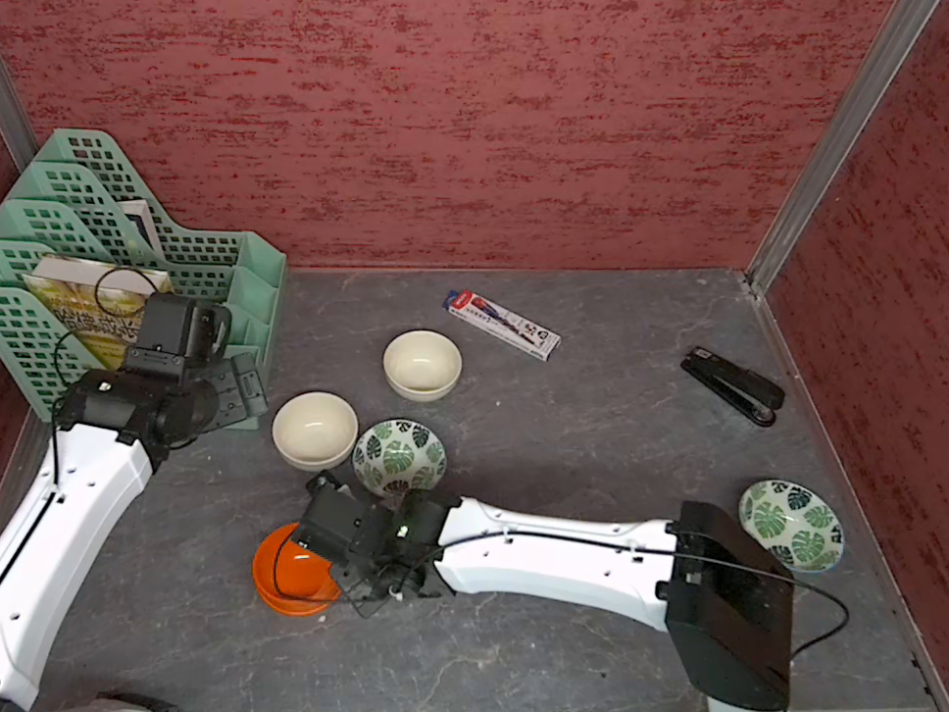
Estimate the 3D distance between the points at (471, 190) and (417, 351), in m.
0.280
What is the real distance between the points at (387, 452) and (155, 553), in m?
0.331
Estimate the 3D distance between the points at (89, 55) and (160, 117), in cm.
11.9
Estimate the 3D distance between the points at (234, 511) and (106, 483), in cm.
47.9
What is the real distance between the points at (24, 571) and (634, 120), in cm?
95.7
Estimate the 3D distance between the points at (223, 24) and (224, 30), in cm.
0.8
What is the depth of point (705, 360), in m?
1.081
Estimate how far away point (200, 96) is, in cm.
100.8
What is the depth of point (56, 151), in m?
1.054
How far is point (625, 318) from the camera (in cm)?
118.2
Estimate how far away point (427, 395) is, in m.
1.020
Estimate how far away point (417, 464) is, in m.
0.979
